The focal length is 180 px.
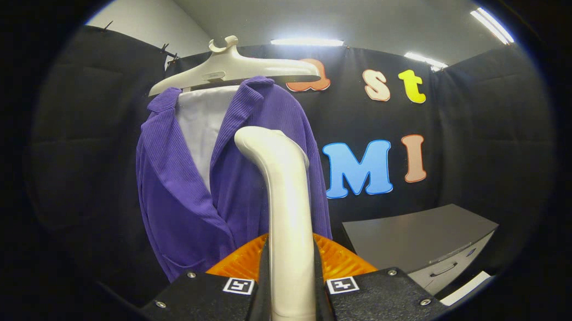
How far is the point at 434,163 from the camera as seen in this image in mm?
812

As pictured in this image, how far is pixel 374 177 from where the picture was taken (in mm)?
823

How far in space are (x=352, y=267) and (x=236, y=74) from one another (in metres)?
0.358

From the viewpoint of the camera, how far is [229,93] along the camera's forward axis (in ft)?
0.915

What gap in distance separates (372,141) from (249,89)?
2.489 ft

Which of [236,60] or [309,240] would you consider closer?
[309,240]

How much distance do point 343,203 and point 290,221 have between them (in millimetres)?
786

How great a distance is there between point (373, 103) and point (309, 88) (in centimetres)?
35.3

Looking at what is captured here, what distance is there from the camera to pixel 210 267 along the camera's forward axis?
0.857ft

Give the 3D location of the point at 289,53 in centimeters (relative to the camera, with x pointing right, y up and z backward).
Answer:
(1.6, 68.4, -83.2)

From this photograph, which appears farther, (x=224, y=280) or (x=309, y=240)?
(x=309, y=240)

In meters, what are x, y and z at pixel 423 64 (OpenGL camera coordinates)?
(0.981, 0.786, -0.811)

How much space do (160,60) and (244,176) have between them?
4.163ft

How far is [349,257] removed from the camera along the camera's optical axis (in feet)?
0.303

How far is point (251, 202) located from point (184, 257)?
0.689 ft

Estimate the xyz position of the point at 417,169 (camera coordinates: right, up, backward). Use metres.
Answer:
(0.740, -0.064, -0.820)

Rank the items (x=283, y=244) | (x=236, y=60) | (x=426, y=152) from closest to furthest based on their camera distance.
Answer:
1. (x=283, y=244)
2. (x=236, y=60)
3. (x=426, y=152)

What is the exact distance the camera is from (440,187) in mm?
812

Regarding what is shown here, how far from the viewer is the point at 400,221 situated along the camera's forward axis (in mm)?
486

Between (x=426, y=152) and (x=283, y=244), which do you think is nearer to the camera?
(x=283, y=244)

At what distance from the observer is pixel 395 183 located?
822 millimetres

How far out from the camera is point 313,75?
0.302m

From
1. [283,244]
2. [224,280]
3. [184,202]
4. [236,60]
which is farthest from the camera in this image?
[236,60]
